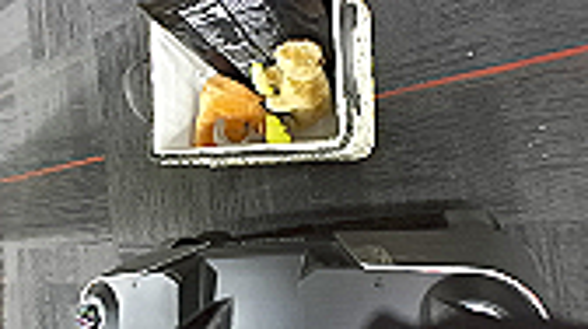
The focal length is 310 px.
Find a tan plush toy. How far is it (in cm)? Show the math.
Location: (292, 82)
Edge pixels: (268, 101), (319, 71)
Span in the image = √((319 − 268)² + (101 − 71)²) = 59 px
Actual span ≈ 9.8 cm
Distance = focal length × actual span / span in the image = 310 × 9.8 / 59 = 51.5 cm
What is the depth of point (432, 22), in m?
0.540
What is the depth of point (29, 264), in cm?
108.7
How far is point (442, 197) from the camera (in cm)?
53.2
